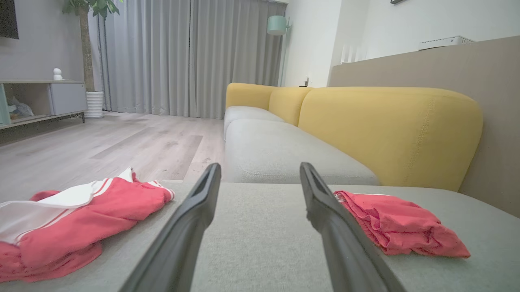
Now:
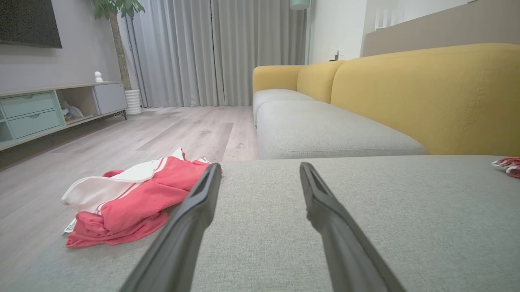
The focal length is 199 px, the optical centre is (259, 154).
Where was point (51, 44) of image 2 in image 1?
[6, 34]
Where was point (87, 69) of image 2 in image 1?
[46, 65]
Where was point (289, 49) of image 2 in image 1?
[264, 70]
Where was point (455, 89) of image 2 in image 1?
[404, 127]
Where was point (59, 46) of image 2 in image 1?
[15, 36]
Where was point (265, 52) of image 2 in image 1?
[241, 69]
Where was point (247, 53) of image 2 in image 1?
[223, 69]
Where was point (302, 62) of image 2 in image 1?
[275, 83]
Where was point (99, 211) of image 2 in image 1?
[18, 242]
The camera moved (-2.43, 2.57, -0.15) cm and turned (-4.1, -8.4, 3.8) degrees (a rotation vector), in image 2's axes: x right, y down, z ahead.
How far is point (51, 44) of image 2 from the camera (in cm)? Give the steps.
Match in image 1: (6, 34)
Lens distortion: too large to triangulate
Estimated depth ≈ 180.6 cm
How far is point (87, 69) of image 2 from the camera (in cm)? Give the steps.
Match in image 1: (46, 65)
Lens distortion: too large to triangulate
Estimated depth ≈ 235.9 cm
